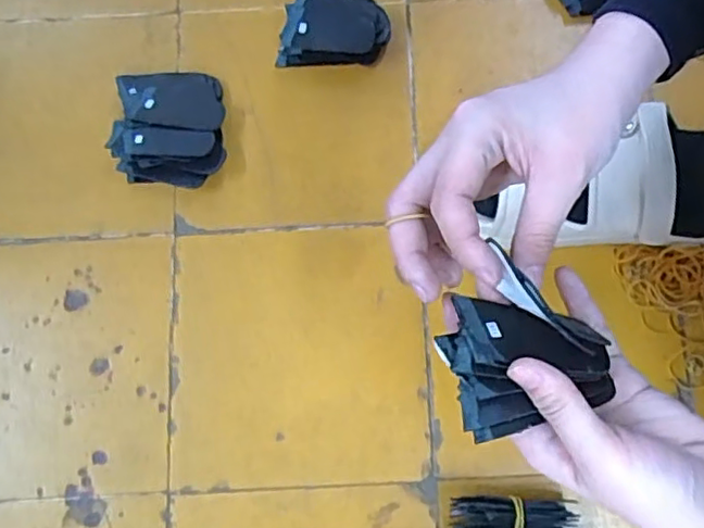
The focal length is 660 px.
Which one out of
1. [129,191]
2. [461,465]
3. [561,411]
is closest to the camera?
[561,411]

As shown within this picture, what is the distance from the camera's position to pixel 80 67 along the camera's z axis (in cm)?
57.6

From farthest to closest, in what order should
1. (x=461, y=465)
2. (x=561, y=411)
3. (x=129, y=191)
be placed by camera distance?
(x=129, y=191), (x=461, y=465), (x=561, y=411)

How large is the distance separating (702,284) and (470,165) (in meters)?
0.320

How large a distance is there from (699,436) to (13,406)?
1.561 feet

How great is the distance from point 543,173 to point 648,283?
272mm

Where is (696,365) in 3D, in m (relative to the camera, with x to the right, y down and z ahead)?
(0.267, 0.079, 0.497)

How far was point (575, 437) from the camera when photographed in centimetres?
26.9

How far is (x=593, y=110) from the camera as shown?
287 mm

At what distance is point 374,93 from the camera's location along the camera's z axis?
1.843ft

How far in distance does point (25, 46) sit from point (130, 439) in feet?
1.150

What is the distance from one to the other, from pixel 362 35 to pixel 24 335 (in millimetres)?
358

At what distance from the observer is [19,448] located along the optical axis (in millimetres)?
514

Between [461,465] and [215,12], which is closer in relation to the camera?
[461,465]

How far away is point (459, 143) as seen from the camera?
277mm

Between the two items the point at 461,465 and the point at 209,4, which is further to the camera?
the point at 209,4

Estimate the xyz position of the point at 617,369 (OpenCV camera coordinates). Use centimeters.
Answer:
(12.7, 5.0, 30.9)

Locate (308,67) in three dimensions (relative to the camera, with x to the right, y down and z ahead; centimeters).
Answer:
(-3.7, -16.7, 56.1)

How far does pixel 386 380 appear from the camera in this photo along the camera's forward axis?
51.0 cm

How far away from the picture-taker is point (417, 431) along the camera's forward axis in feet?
1.643

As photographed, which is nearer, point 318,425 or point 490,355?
point 490,355

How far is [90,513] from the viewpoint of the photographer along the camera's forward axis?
0.502 meters

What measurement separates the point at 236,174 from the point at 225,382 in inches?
6.59
